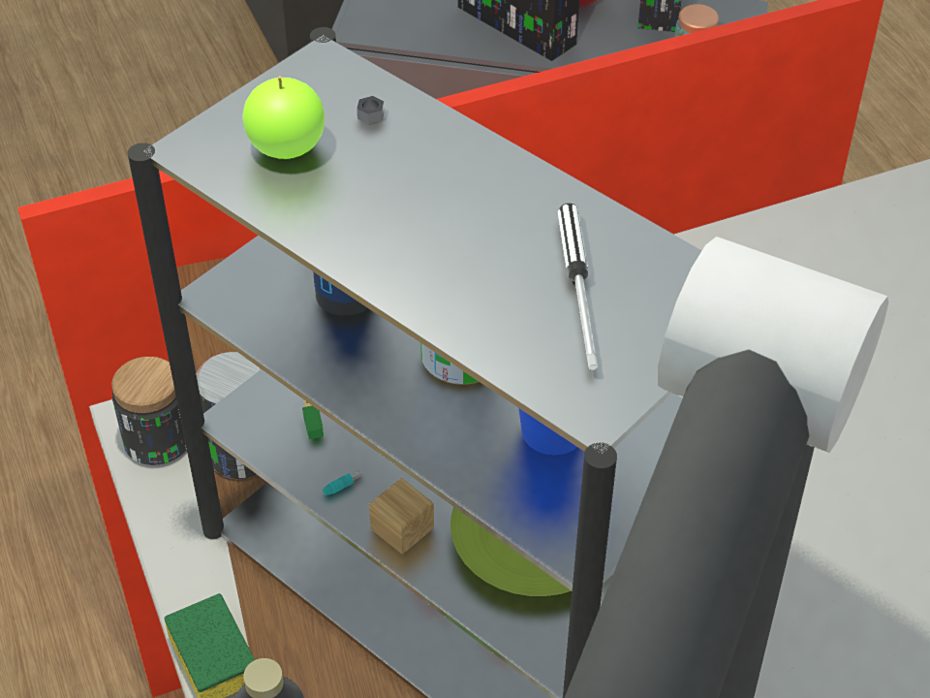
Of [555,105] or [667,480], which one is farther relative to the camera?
[555,105]

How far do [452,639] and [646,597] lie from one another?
0.700 metres

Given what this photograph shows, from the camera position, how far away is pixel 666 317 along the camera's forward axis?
3.580 feet

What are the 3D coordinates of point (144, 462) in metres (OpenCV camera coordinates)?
(-0.317, 0.113, 1.603)

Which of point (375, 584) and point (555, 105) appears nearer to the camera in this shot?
point (375, 584)

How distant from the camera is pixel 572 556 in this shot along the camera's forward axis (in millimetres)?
1149

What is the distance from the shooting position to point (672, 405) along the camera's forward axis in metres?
1.244

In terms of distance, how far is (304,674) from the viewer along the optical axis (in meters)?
1.451

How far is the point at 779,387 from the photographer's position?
0.844 m

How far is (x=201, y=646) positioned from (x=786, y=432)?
75.0cm

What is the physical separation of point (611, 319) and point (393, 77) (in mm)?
303

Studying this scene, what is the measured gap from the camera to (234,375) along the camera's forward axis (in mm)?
1528

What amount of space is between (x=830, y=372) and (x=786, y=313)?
0.039m

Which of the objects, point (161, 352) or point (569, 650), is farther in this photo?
point (161, 352)

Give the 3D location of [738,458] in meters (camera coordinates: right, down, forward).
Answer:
(0.139, 0.055, 0.822)

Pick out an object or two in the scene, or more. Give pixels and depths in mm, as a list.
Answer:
- nut (370, 110): 1238 mm
- jar (148, 411): 1549 mm

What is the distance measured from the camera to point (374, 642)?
146.6cm

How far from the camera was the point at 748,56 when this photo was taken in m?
1.947
